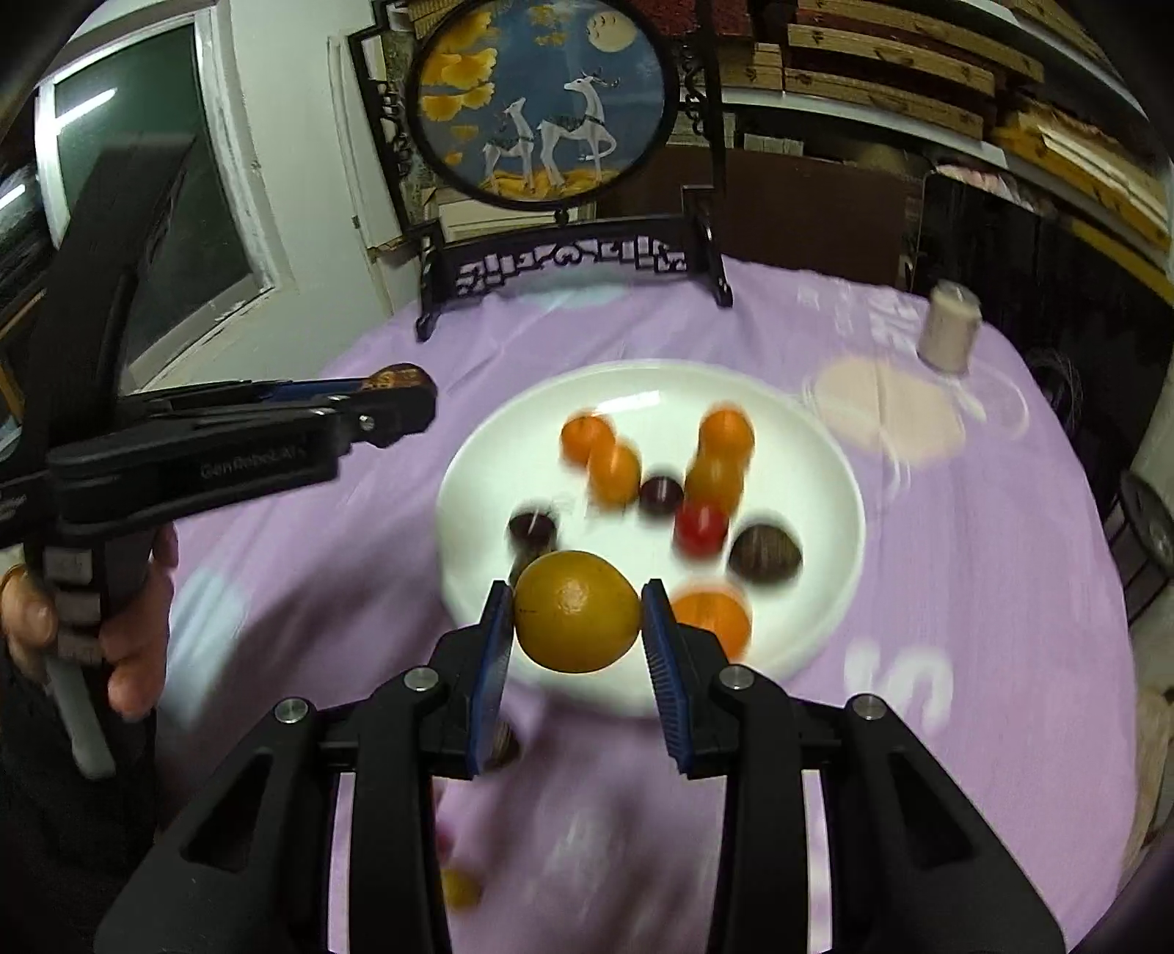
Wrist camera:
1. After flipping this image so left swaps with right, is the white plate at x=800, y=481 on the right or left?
left
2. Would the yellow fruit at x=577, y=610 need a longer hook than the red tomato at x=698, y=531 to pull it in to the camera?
no
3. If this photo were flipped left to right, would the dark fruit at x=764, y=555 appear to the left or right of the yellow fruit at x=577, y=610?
left
